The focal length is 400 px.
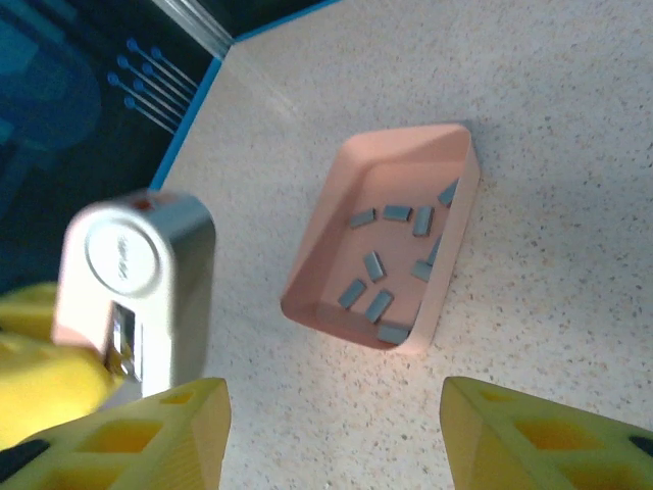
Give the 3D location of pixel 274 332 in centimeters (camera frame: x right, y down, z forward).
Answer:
(-5.2, 8.1, 39.1)

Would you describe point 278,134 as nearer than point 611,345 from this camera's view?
No

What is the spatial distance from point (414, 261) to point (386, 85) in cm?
22.4

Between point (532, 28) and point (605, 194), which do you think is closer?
point (605, 194)

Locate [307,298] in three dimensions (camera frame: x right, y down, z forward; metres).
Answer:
(-0.018, 0.044, 0.359)

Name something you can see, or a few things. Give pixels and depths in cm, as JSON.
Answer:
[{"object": "salmon-pink tray", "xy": [455, 233], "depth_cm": 29.1}]

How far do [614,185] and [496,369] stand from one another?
143 millimetres

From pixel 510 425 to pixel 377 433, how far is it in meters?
0.245

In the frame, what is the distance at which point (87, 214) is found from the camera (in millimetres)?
98

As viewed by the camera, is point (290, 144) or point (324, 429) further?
point (290, 144)

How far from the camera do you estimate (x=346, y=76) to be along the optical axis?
0.493 m

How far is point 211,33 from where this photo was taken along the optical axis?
0.785 meters

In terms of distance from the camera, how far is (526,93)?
32.7cm

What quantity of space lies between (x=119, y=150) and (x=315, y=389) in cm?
60.1

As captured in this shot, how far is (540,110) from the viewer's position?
1.029 ft

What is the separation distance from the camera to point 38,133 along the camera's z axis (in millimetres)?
621

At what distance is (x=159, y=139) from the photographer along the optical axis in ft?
2.505

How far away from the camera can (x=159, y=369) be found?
0.110 metres
